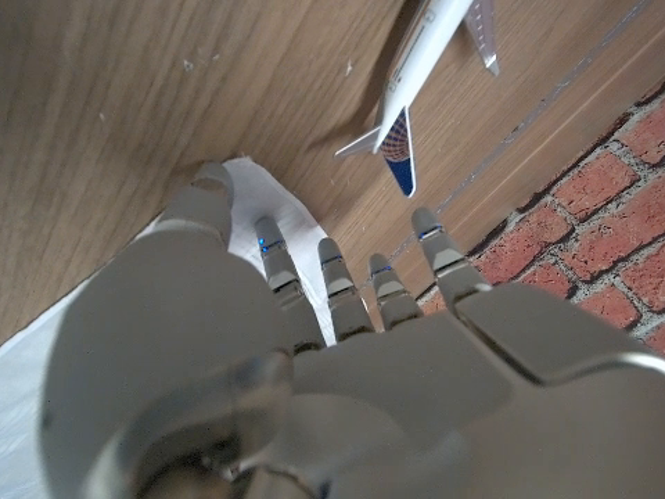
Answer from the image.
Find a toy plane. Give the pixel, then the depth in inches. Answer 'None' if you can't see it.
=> x=428, y=69, 5.7 inches
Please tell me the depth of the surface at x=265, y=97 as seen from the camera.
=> 5.2 inches
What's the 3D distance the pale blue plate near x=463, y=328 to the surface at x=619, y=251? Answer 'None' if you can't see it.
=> None
